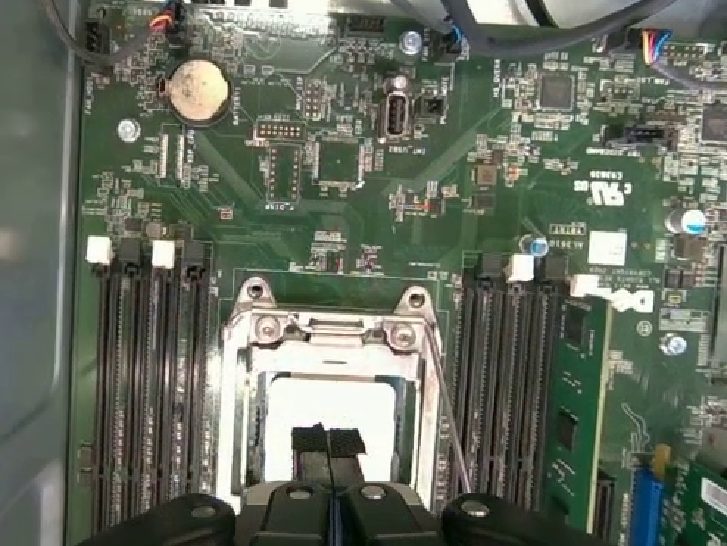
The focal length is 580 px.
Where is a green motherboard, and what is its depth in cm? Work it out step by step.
Location: (348, 162)
Edges: (77, 271), (715, 292)
Apparent span = sqrt((715 - 77)^2 + (292 - 271)^2) = 638 px
Physical span: about 22.8 cm
Depth = focal length * physical span / apparent span = 580 * 22.8 / 638 = 20.7 cm
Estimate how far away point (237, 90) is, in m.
0.202
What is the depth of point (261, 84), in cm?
20.2
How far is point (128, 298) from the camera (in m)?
0.201
